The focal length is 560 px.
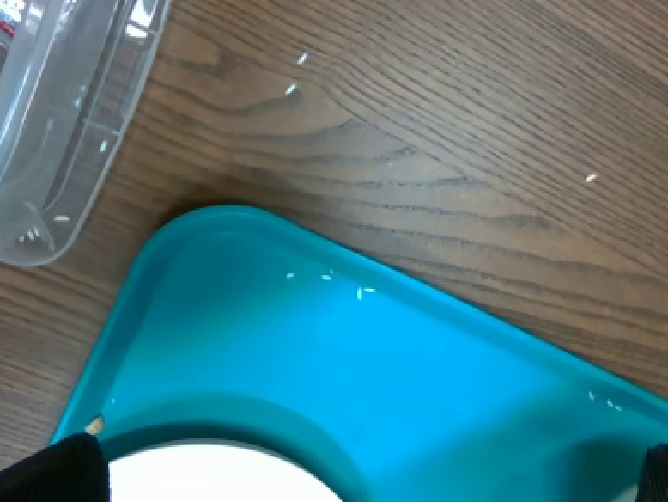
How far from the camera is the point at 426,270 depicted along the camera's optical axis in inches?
11.47

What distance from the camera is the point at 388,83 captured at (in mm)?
270

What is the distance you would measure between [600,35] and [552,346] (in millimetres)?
164

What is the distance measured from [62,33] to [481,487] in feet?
1.023

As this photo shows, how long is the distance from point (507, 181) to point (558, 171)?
0.095 ft

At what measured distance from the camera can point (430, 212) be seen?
0.934ft

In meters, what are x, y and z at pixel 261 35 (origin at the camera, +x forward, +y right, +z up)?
(0.260, -0.032, 0.098)

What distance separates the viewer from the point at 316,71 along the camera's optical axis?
0.265m

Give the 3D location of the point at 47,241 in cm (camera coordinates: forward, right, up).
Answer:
(26.4, -13.0, 0.4)

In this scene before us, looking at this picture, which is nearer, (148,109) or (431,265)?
(148,109)

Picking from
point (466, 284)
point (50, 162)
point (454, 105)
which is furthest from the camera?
point (466, 284)

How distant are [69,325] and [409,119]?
0.635 feet

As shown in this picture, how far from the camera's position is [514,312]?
30.1cm

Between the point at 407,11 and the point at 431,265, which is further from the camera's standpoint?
the point at 431,265

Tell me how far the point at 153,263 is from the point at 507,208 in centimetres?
17.8

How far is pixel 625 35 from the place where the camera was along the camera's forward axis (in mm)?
275

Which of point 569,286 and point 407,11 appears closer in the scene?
point 407,11

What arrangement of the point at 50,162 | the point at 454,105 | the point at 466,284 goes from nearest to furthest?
the point at 50,162, the point at 454,105, the point at 466,284

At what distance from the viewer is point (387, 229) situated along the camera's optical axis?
28.5 centimetres

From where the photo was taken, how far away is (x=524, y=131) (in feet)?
0.921

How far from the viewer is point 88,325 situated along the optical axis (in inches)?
11.01

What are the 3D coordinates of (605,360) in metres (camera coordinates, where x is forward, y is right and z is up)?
(0.313, 0.159, -0.064)

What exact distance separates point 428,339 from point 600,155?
0.438ft
